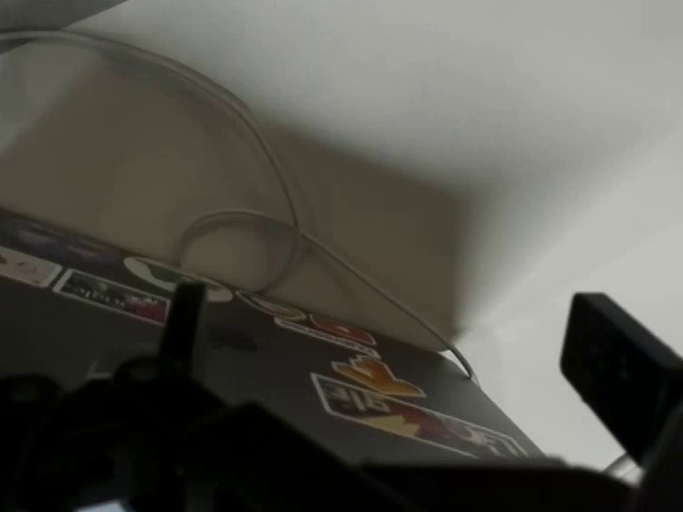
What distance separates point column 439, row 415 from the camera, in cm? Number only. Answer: 29.8
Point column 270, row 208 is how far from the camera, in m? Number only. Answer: 0.375
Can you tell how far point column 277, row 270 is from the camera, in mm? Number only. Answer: 390
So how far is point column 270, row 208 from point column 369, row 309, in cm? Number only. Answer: 8.8
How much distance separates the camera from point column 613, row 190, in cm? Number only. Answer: 39.6
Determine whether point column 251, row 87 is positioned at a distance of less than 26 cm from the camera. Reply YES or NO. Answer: NO.
